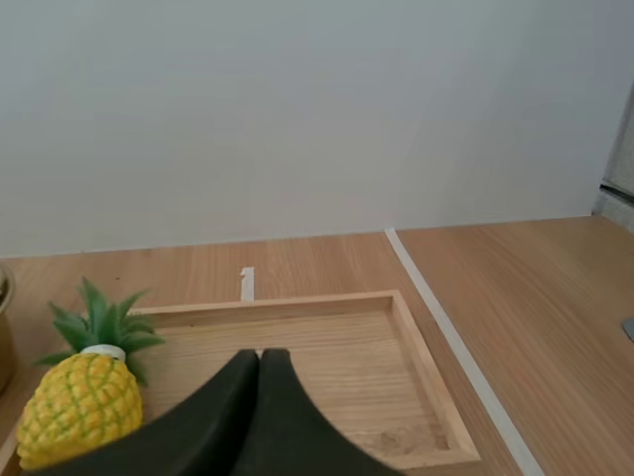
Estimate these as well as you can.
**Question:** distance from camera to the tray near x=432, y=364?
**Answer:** 11.2 inches

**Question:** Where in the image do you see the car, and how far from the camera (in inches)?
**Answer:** I don't see the car anywhere in the frame.

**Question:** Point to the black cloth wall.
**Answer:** The camera can't see the black cloth wall from here.

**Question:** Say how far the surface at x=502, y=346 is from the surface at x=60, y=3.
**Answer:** 18.2 inches

